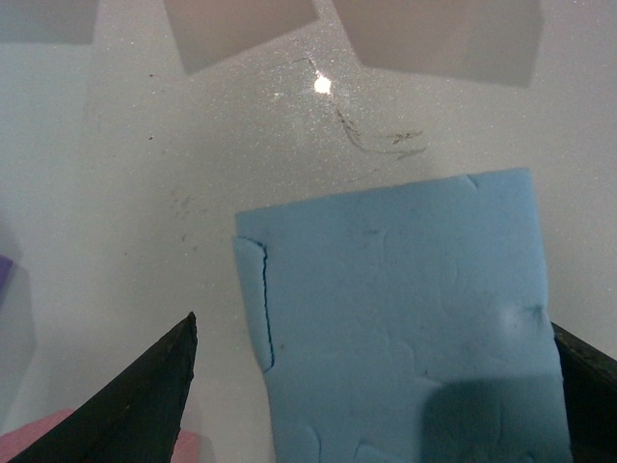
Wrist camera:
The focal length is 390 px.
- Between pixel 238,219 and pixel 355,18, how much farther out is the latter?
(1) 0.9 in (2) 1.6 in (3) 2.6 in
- 3
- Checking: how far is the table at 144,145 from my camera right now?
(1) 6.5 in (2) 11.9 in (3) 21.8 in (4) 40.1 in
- 1
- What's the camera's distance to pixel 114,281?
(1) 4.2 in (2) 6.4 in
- 2
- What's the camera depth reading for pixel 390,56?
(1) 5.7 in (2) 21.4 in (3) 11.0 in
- 1
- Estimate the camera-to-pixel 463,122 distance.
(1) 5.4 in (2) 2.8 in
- 1
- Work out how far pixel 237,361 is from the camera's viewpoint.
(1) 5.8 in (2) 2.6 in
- 1
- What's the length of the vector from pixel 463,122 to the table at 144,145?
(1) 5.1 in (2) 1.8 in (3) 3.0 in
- 1
